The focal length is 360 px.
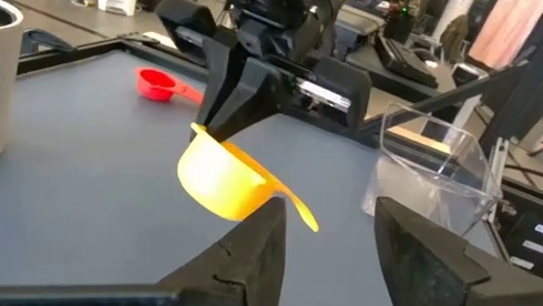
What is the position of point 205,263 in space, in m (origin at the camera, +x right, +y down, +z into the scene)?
(-0.012, 0.020, 0.066)

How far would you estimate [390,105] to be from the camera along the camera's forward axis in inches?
24.43

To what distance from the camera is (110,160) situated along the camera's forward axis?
1.373 feet

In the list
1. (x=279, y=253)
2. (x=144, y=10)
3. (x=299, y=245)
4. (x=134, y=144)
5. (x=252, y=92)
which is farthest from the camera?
(x=144, y=10)

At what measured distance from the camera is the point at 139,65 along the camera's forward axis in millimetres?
675

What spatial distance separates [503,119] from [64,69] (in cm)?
72.3

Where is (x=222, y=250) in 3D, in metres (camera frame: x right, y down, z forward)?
(-0.010, 0.019, 0.072)

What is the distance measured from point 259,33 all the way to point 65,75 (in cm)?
42.1

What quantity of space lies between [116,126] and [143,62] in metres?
0.26

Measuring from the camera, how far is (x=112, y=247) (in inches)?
12.52

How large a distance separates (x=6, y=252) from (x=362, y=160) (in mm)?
480

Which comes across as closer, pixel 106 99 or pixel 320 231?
pixel 320 231

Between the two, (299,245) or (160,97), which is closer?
(299,245)

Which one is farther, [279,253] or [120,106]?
[120,106]

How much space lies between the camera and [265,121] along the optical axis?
621 millimetres

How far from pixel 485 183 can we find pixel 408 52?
0.83m

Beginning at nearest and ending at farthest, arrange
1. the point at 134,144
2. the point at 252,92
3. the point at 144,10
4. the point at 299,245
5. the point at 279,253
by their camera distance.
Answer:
the point at 279,253, the point at 252,92, the point at 299,245, the point at 134,144, the point at 144,10

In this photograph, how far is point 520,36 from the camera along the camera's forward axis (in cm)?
300.3

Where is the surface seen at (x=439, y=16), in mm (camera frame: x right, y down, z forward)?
(1944, -1586, 3985)

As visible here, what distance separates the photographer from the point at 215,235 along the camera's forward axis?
363mm

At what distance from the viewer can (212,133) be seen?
26.4 cm

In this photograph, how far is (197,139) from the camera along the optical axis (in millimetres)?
241

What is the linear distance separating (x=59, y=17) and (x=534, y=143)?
14.599 feet
